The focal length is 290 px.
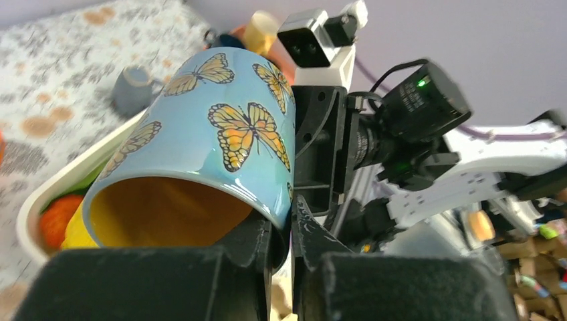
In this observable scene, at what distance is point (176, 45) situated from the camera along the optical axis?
27.33 inches

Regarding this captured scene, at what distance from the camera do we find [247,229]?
0.309 ft

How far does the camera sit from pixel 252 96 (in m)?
0.138

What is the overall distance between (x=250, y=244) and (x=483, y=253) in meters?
1.105

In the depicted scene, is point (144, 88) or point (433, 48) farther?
point (433, 48)

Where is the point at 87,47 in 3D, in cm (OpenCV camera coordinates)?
(-39.1, -23.0, 56.2)

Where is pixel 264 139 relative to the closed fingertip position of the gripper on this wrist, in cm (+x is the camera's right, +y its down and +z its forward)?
(-0.7, -2.9, -2.4)

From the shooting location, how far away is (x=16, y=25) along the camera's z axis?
50.8 centimetres

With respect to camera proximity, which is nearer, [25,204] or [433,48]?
[25,204]

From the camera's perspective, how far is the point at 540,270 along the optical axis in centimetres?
271.1

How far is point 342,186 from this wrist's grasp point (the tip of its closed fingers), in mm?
100

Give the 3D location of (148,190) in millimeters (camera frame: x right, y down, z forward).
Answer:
(-70, 14, 147)

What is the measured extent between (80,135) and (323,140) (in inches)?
17.84

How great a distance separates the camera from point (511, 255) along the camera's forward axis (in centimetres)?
276.9

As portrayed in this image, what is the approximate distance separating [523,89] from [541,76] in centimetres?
4.2

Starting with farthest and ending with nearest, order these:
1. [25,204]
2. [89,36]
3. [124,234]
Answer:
1. [89,36]
2. [25,204]
3. [124,234]

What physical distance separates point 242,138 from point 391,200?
53.7 cm

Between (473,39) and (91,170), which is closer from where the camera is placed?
(91,170)

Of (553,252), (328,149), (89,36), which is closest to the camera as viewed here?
(328,149)

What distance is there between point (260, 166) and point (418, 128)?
197 millimetres

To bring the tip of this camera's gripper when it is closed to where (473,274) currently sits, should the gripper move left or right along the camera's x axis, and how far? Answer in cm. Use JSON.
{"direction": "right", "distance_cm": 2.4}

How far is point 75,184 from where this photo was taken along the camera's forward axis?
1.283 ft

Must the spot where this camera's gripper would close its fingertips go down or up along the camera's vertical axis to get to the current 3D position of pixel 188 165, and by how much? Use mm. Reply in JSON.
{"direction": "up", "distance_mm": 18}

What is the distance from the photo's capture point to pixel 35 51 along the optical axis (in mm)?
503

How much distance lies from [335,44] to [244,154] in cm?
15.9

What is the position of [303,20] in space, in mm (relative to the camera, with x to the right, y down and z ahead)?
(14, -112, 224)

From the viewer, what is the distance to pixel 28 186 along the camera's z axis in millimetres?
408
